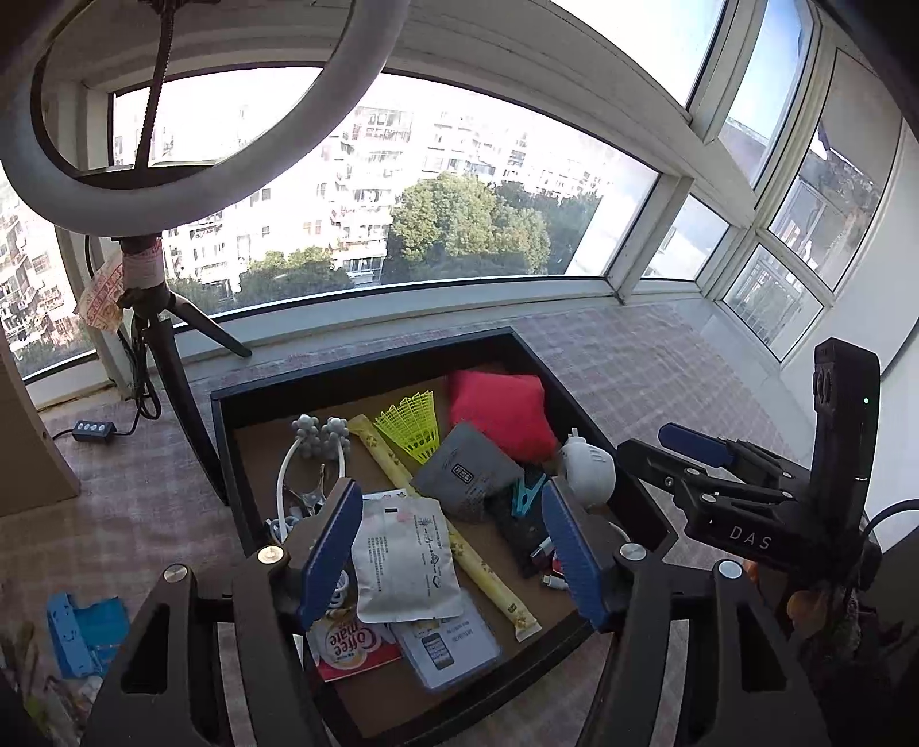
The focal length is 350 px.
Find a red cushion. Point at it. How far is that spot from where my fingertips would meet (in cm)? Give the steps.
Where the fingertips would meet: at (453, 482), depth ≈ 13.1 cm
Red cushion: at (502, 405), depth ≈ 34.0 cm
Ahead = object depth − fingertip depth = 34.0 − 13.1 = 20.9 cm
Right of the fingertips ≈ 4.7 cm
Down from the fingertips ≈ -1.9 cm
Straight-line distance = √(ahead² + right² + down²) = √(20.9² + 4.7² + (-1.9)²) = 21.5 cm
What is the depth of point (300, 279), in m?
0.384
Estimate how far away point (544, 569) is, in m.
0.281
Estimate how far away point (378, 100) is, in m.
0.258
